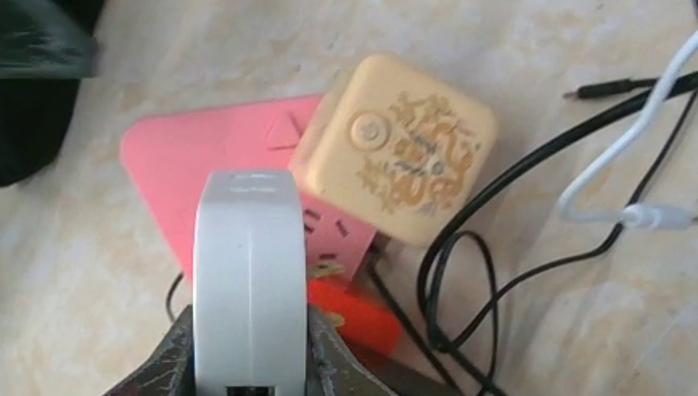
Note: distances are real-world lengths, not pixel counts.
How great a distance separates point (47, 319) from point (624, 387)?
1.266 ft

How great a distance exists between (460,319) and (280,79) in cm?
19.3

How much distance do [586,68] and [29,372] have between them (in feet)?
1.318

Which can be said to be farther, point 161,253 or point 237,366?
point 161,253

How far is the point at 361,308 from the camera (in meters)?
0.254

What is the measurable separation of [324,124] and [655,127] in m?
0.126

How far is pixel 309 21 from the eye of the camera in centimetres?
41.8

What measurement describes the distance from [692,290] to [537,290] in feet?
0.174

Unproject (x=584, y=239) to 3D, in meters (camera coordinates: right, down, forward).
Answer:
(0.088, 0.016, 0.274)

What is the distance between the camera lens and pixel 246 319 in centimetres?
10.8

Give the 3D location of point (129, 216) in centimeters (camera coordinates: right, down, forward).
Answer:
(-14.9, 1.3, 45.8)

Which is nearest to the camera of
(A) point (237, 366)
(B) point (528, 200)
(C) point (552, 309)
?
(A) point (237, 366)

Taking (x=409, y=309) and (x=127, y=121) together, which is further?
(x=127, y=121)

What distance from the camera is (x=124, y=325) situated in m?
0.419

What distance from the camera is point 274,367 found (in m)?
0.108

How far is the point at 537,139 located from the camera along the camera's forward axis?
0.985ft

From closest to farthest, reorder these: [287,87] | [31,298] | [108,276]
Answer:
[287,87] → [108,276] → [31,298]

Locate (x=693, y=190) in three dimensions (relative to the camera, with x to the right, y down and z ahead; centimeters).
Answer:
(12.0, -0.2, 25.8)

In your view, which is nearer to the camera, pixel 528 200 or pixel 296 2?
pixel 528 200

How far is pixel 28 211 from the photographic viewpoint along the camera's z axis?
1.801 feet

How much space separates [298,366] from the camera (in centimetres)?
10.9

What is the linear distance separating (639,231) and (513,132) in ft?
0.226

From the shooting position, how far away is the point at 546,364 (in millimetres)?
264
